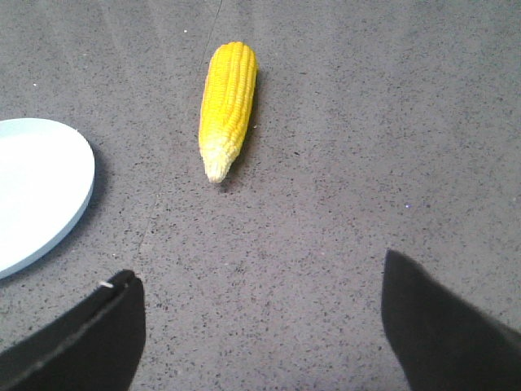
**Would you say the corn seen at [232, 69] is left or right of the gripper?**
Left.

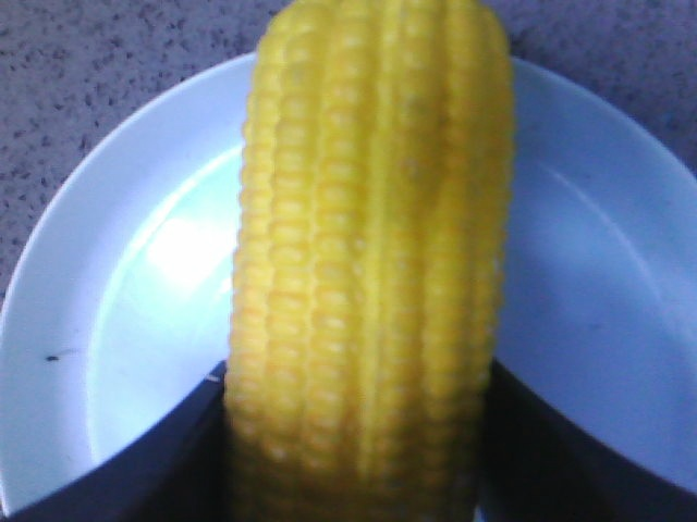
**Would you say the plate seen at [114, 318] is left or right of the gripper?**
Left.

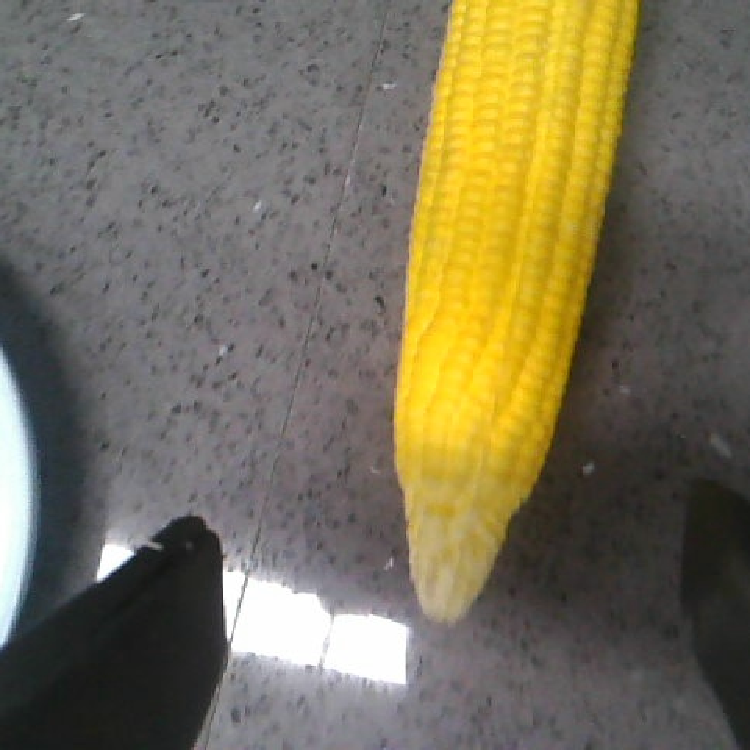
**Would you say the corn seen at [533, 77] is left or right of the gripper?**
Right.

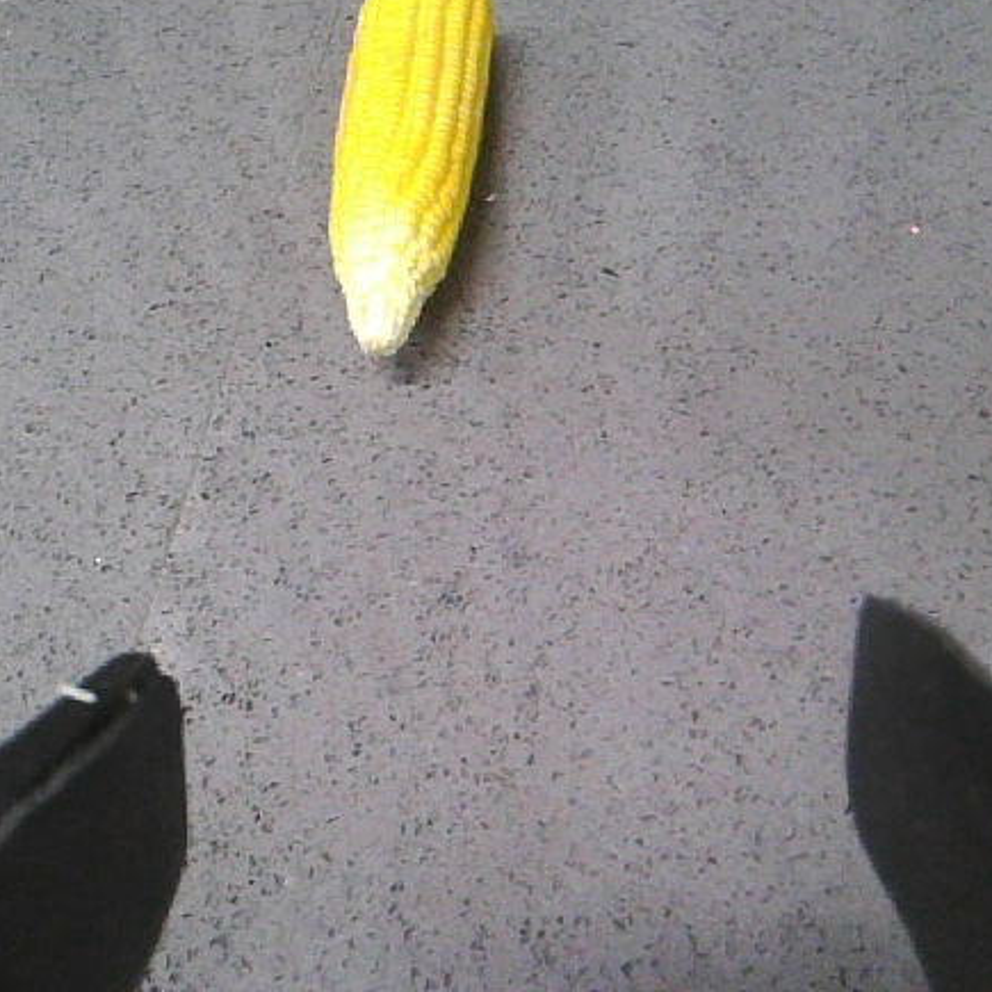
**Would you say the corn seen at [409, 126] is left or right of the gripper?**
Left.

